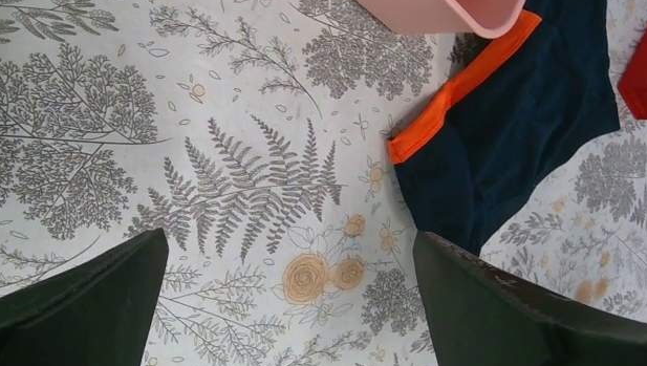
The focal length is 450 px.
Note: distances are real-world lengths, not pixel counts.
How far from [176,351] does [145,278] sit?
7.83 inches

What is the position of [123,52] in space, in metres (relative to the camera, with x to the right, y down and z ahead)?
(-0.115, -0.074, 0.250)

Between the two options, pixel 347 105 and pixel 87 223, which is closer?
pixel 87 223

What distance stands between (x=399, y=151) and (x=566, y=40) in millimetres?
235

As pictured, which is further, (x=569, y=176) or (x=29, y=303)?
(x=569, y=176)

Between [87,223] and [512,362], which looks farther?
[87,223]

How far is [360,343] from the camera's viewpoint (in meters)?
0.39

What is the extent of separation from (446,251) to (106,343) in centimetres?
8.8

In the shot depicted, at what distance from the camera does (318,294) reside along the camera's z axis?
35.3 cm

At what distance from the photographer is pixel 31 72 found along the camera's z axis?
22.8 centimetres

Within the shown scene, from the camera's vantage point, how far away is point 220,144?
0.951 feet

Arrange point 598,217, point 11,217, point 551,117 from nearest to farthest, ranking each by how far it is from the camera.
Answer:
point 11,217 → point 551,117 → point 598,217

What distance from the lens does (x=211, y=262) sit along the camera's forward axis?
11.82 inches

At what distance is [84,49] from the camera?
239 mm

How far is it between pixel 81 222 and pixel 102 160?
3.8 centimetres

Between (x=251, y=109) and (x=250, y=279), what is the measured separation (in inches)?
4.69

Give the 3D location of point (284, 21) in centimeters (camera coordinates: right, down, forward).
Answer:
(-2.6, -10.8, 30.0)

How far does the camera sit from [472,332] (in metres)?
0.10

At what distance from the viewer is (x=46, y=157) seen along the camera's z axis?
238 mm

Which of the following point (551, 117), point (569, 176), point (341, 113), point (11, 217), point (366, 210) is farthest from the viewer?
point (569, 176)

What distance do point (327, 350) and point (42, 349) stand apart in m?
0.32

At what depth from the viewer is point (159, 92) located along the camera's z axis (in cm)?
26.4

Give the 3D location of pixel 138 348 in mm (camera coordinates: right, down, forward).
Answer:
(-51, 46, 122)
